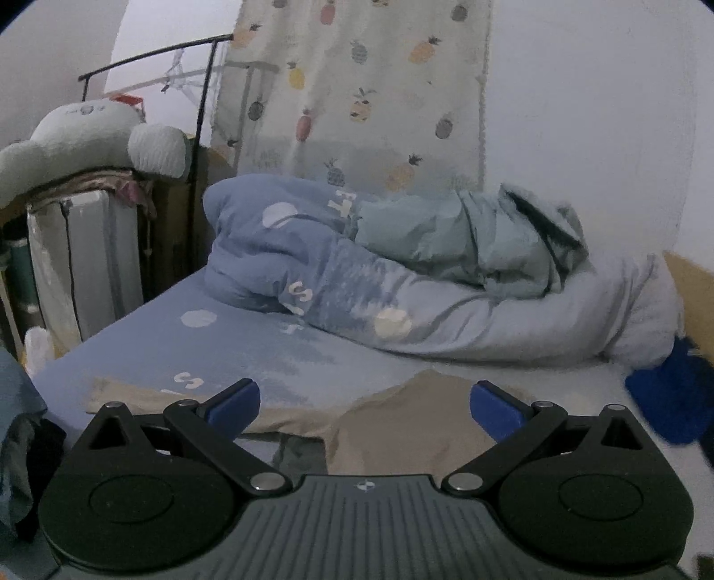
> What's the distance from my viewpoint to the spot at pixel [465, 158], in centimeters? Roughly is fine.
109 cm
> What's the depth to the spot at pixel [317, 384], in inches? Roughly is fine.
22 in
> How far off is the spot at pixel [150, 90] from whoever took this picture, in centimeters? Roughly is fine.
110 cm
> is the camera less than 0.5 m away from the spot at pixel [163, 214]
No
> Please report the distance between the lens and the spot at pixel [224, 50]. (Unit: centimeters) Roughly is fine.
102 cm
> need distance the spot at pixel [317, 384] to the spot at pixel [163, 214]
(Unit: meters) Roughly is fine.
0.96 m
